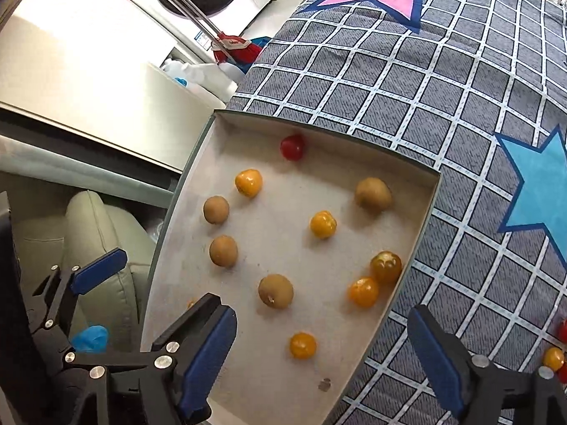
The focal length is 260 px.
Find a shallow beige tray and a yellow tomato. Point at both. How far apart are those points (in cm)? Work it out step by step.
Shallow beige tray: at (270, 402), depth ≈ 20.7 cm
Yellow tomato: at (323, 225), depth ≈ 19.2 cm
Difference in the image plane ≈ 17.3 cm
Depth difference = 20.7 − 19.2 = 1.5 cm
Straight-line distance = √(difference in the image plane² + depth difference²) = √(17.3² + 1.5²) = 17.4 cm
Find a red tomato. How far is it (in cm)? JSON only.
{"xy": [293, 143], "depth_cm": 20.0}
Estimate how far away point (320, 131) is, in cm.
18.2
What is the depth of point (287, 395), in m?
0.203
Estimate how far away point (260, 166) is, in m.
0.226
